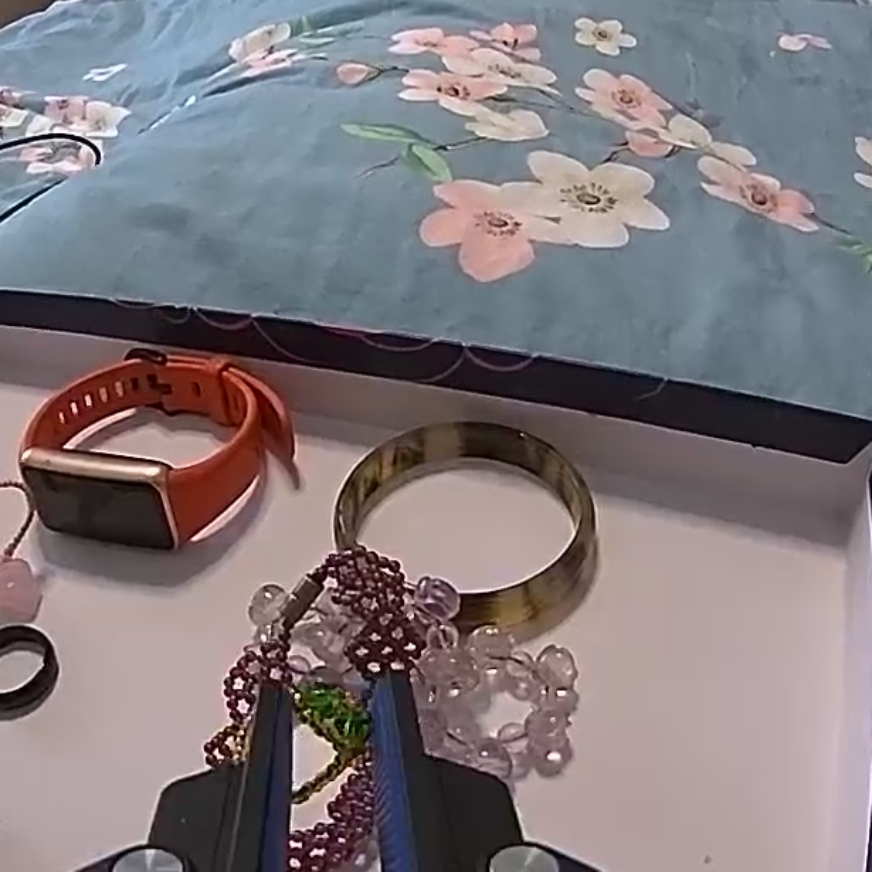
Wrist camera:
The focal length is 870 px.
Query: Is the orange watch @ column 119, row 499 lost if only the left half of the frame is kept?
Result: no
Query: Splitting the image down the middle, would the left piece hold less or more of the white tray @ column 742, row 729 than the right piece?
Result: less
